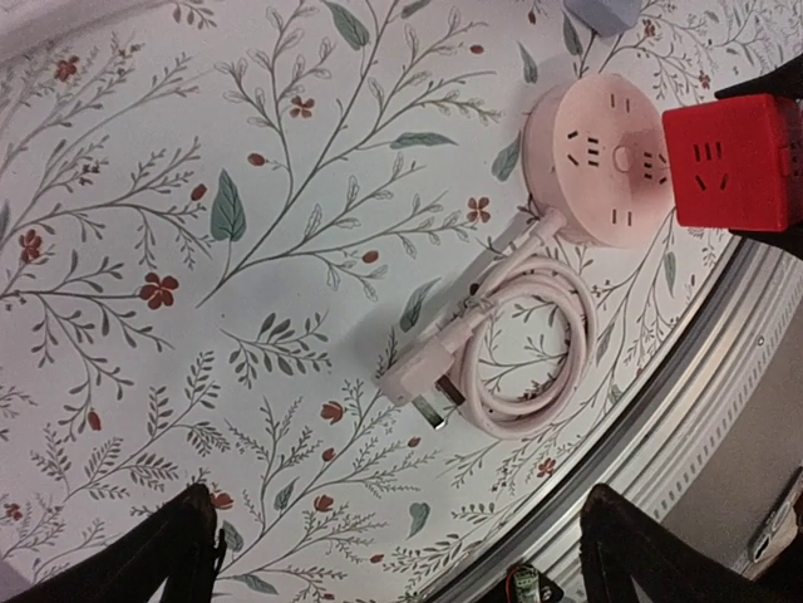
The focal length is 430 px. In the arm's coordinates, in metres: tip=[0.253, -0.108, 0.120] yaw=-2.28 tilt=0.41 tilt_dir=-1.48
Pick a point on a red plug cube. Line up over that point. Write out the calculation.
Red plug cube: pixel (734, 147)
Going straight down, the gripper lands at: (329, 367)
Gap right in the image ≈ 0.157 m
Gap up in the image ≈ 0.109 m
Image right, in the arm's axes = (cos(yaw), sin(yaw)) = (cos(-2.28), sin(-2.28)) = (-0.651, -0.759)
Image up, in the arm's axes = (-sin(yaw), cos(yaw)) = (0.759, -0.651)
Move = gap right × image right + gap up × image up = 0.157 × (-0.651, -0.759) + 0.109 × (0.759, -0.651) = (-0.019, -0.190) m
New position = tip + move = (0.253, -0.108) + (-0.019, -0.190) = (0.234, -0.298) m
Distance to move = √((-0.019)² + (-0.190)²) = 0.191 m
Lined up before moving (within 0.02 m)? 0.191 ≥ 0.02, so no
